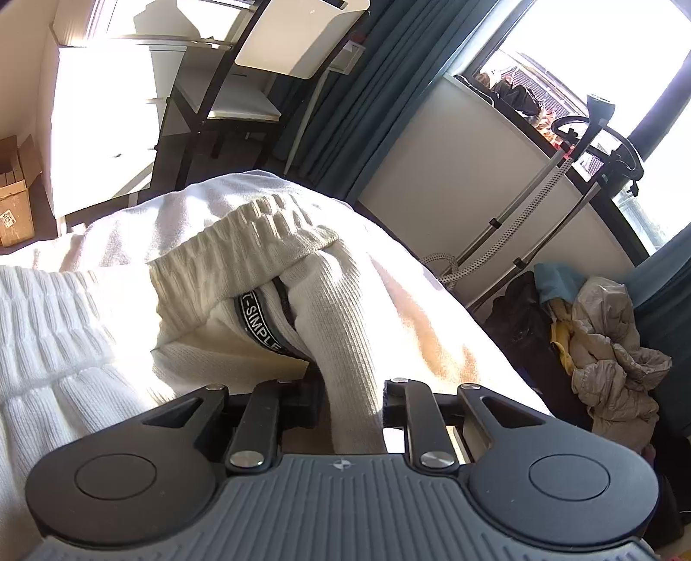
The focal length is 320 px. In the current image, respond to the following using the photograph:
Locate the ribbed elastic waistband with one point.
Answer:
(242, 242)

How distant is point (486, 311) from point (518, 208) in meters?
0.437

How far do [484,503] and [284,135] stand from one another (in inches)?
64.54

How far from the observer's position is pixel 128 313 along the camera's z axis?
0.437 ft

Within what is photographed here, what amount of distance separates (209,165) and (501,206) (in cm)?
127.7

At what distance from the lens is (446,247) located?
1413 mm

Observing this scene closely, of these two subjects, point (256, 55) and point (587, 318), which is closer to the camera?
point (256, 55)

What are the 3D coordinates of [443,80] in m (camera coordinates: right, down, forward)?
(0.440, -0.899, 1.140)

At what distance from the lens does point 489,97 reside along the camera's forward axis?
1125 millimetres

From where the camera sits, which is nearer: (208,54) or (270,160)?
(208,54)

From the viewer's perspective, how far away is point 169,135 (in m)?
1.170

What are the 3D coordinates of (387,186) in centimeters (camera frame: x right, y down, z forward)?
(21.4, -48.2, 147.3)

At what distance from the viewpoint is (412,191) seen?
1.414 meters

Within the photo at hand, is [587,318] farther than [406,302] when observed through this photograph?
Yes

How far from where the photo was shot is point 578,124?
778mm

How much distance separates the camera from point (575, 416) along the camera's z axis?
30.48 inches

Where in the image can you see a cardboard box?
[15, 194]

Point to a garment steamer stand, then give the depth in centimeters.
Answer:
(594, 129), 68.7 centimeters

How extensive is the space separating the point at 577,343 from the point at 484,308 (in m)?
0.429

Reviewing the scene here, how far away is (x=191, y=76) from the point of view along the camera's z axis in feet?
2.572
